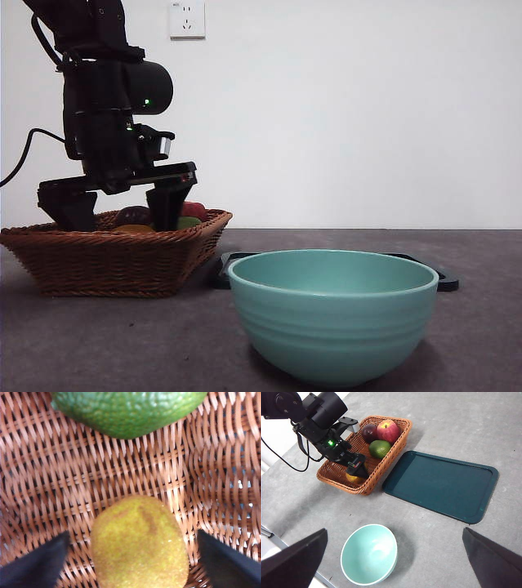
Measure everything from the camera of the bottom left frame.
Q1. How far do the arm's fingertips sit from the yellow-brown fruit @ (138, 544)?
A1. approx 0.029 m

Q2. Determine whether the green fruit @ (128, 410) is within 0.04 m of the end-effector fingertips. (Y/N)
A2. N.

